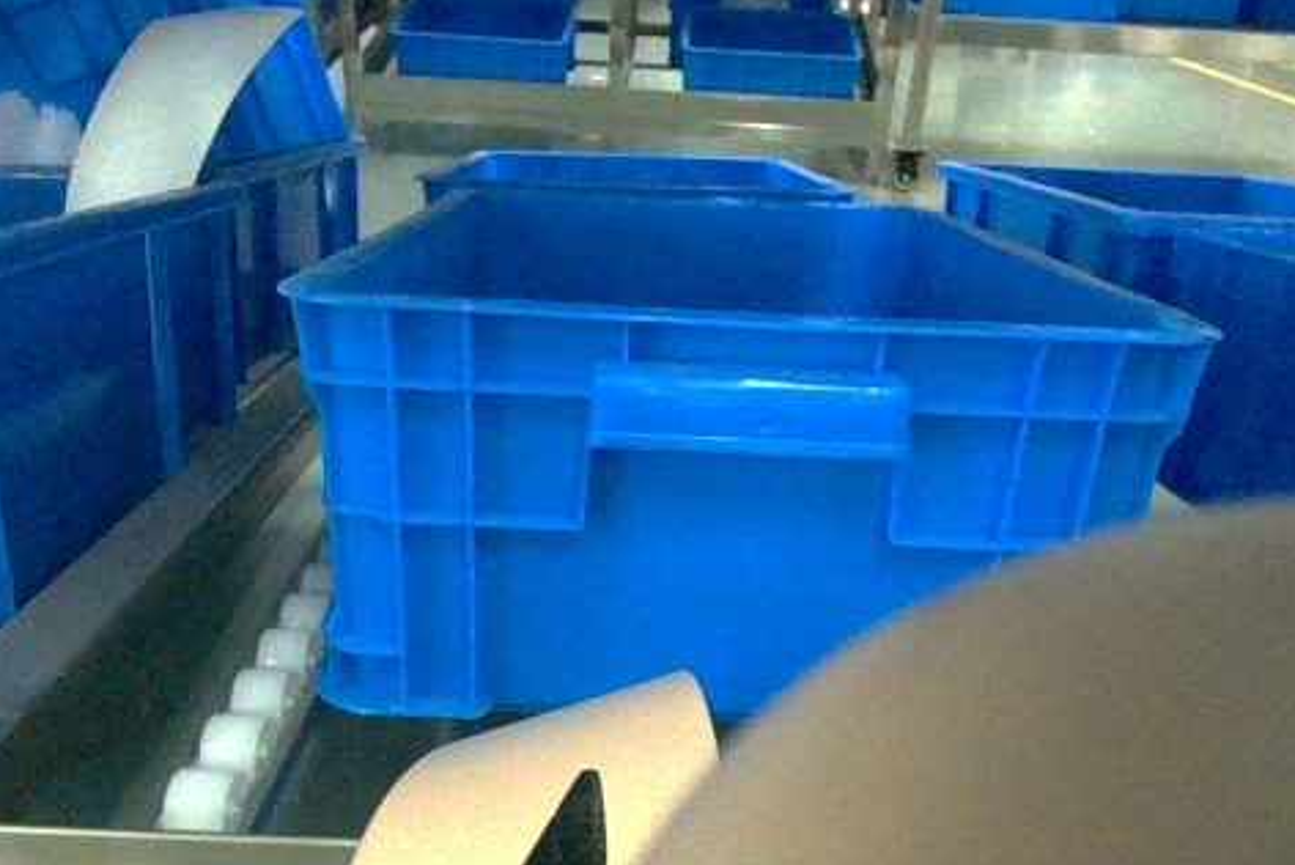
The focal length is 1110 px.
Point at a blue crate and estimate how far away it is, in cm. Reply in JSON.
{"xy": [706, 443], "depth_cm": 35.5}
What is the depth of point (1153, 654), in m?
0.061
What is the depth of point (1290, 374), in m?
0.599
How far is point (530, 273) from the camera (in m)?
0.751
